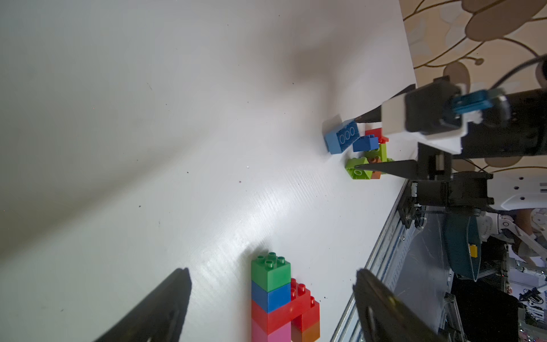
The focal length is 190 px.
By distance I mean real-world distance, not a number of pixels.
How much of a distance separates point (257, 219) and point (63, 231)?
0.154 m

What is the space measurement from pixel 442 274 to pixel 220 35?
0.930 m

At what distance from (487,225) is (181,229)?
3.313 ft

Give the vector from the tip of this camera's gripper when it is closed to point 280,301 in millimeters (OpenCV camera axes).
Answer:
(8, 77, 101)

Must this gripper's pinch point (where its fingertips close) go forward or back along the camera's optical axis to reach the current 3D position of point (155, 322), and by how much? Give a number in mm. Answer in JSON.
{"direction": "back", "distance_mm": 26}

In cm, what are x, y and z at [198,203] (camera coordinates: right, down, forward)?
(-7.0, 2.9, 18.1)

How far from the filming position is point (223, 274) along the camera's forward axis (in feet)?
0.634

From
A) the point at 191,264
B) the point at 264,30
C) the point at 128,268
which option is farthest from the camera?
the point at 264,30

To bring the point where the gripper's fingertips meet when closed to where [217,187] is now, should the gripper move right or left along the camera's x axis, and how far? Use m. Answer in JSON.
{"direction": "left", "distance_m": 0.056}

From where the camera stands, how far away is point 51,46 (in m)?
0.127

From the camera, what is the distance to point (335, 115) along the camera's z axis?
31.5 centimetres

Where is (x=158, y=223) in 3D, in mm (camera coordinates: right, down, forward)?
(-96, 42, 160)

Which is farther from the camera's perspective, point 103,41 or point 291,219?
point 291,219

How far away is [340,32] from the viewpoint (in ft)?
1.093

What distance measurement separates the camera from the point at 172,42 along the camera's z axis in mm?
171

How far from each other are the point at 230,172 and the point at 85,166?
11.1cm

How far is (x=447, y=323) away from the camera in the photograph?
27.24 inches

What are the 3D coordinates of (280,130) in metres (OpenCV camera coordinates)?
(0.010, -0.047, 0.244)

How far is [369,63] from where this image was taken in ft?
1.295

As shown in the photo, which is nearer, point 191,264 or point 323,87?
point 191,264

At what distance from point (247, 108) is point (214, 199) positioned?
3.94 inches

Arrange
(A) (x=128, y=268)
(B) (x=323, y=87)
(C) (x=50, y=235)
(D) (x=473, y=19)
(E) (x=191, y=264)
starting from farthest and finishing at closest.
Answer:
(D) (x=473, y=19) → (B) (x=323, y=87) → (E) (x=191, y=264) → (A) (x=128, y=268) → (C) (x=50, y=235)

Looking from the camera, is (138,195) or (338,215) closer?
(138,195)

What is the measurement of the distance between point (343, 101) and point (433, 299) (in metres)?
0.674

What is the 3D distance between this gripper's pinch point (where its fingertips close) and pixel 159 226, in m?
0.116

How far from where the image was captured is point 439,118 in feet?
0.537

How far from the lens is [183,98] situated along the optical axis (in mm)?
175
